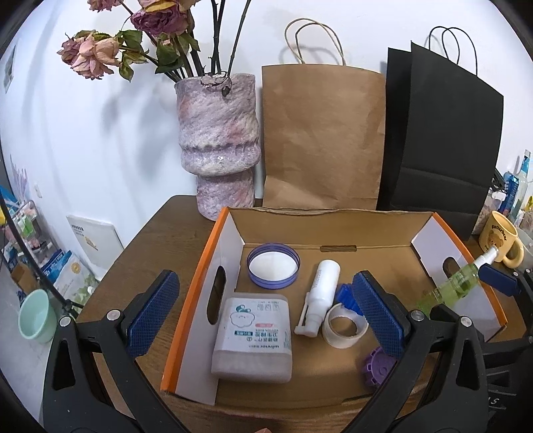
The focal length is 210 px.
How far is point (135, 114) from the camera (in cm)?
36.7
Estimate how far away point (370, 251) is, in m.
0.278
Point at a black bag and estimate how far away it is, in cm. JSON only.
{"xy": [422, 121], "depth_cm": 20.6}
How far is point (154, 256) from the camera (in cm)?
27.4
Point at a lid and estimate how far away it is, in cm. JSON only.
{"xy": [272, 265], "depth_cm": 25.8}
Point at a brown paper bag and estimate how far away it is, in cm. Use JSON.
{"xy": [322, 113], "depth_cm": 27.6}
